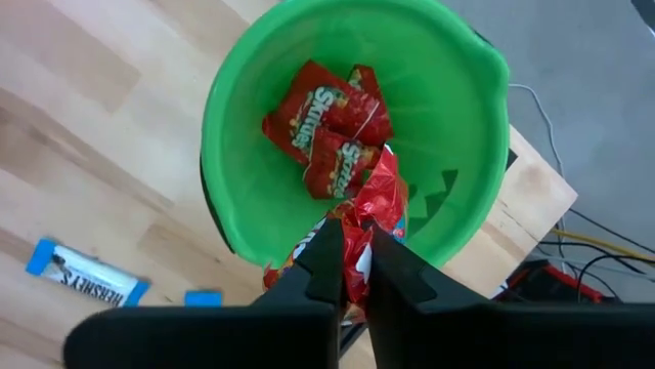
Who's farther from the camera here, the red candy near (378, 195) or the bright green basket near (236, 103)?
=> the bright green basket
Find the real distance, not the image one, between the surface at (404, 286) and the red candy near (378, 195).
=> 2.1 inches
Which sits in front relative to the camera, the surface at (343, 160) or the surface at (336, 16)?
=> the surface at (336, 16)
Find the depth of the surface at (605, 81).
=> 50.3 inches
